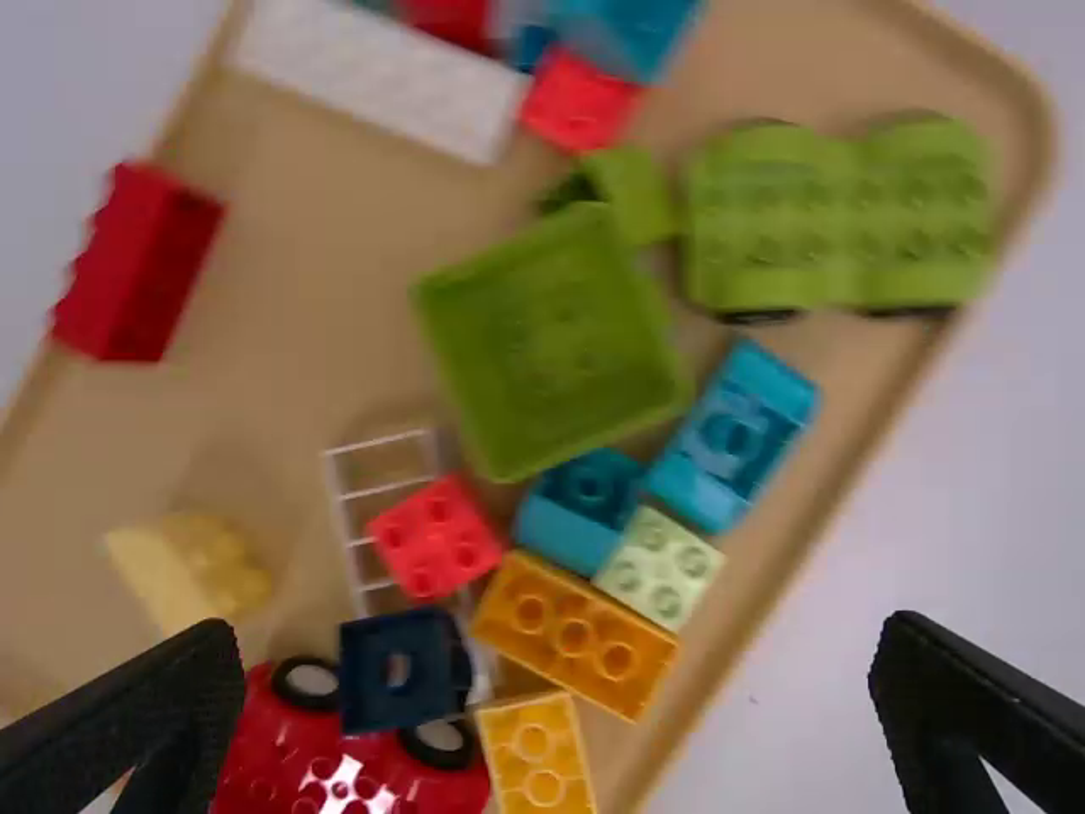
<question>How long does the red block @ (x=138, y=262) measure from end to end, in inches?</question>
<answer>~2.6 inches</answer>
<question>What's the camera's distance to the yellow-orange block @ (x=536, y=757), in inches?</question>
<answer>~8.8 inches</answer>
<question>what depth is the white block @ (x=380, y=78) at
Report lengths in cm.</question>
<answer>~22.1 centimeters</answer>
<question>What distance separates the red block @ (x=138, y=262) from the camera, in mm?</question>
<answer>~210 millimeters</answer>
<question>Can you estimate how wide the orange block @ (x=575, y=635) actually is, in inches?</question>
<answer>~1.4 inches</answer>
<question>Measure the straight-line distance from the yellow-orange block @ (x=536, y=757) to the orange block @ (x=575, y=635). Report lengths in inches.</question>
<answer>~1.8 inches</answer>
